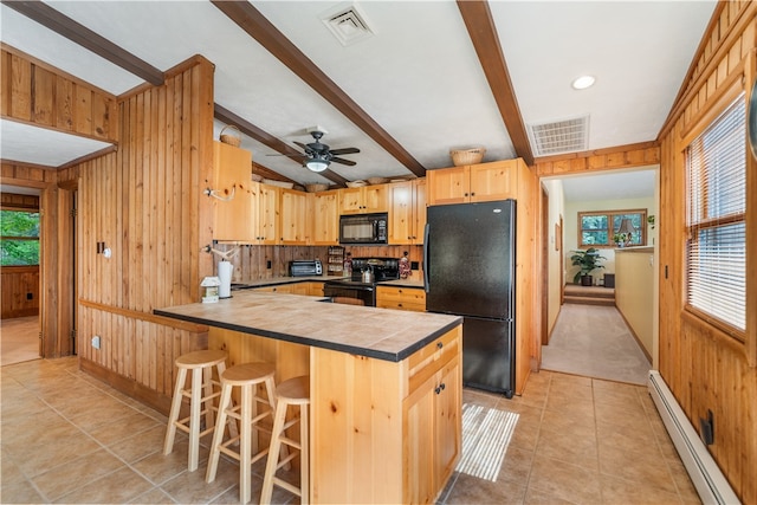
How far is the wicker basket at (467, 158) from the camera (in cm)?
322.5
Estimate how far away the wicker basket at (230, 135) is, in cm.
273.0
